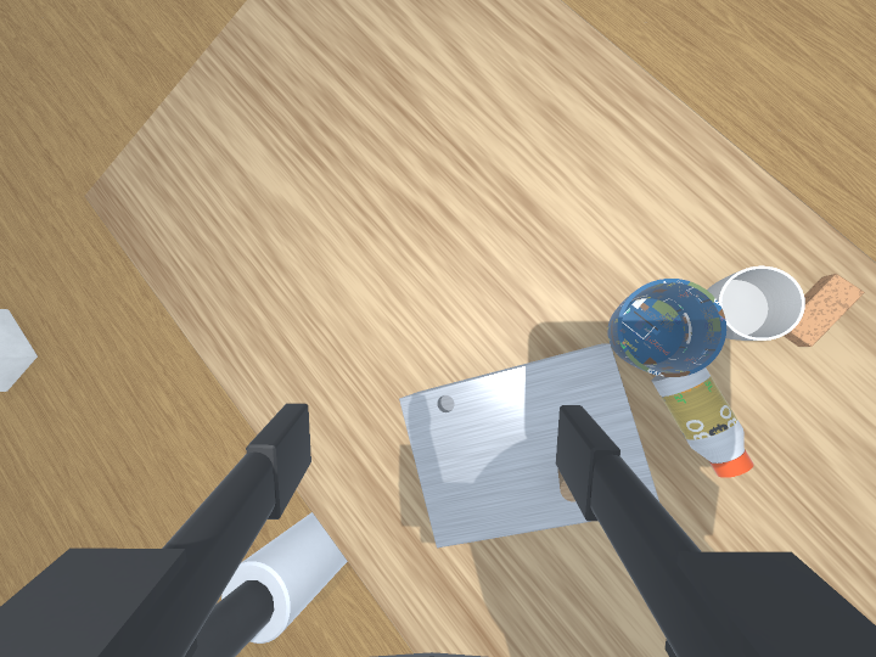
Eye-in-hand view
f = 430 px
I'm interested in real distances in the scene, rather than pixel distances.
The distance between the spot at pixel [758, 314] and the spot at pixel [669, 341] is 8 cm.
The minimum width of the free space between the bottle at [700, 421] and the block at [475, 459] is 3 cm.
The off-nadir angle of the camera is 14°.
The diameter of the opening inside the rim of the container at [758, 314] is 6 cm.
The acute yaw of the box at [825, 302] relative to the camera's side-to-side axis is 49°.
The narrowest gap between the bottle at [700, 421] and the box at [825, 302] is 7 cm.
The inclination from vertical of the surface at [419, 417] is 90°.
